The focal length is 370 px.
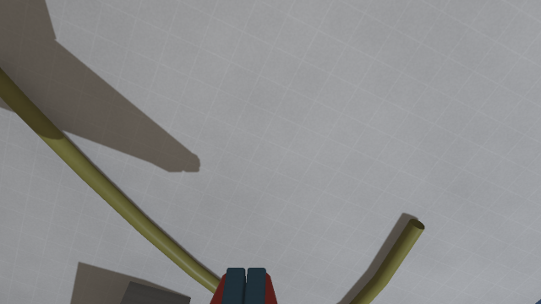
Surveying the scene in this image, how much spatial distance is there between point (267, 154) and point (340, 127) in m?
0.028

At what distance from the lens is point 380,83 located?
0.123 meters

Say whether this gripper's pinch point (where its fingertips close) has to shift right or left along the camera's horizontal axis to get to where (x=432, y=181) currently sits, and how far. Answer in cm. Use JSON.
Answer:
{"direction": "right", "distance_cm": 6.9}

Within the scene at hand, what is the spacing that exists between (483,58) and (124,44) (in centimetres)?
11.6

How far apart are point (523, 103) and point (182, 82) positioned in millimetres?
116

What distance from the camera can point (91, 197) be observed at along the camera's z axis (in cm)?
14.6

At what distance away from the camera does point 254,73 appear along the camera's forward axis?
122mm

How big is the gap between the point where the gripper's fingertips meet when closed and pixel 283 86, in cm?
6.2

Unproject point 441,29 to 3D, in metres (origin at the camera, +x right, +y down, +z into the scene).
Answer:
(0.053, -0.038, 0.114)

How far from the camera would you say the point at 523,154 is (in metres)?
0.135

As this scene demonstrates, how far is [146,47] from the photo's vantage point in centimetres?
11.8

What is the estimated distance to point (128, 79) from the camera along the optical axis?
123 mm

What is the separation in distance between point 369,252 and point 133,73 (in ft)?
0.385

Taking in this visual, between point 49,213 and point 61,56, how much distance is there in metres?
0.068

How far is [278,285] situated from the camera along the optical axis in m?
0.168

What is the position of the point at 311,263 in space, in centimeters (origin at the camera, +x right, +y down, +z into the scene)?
(1.8, 4.9, 16.2)

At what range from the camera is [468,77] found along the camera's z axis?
0.121 metres

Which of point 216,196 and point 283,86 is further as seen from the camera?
point 216,196

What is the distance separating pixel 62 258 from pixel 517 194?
0.628 feet

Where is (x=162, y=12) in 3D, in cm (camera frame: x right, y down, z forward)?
(-3.3, -4.3, 11.3)

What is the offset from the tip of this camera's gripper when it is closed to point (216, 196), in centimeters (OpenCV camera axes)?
(-1.4, -2.0, 3.2)

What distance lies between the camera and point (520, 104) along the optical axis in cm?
12.6
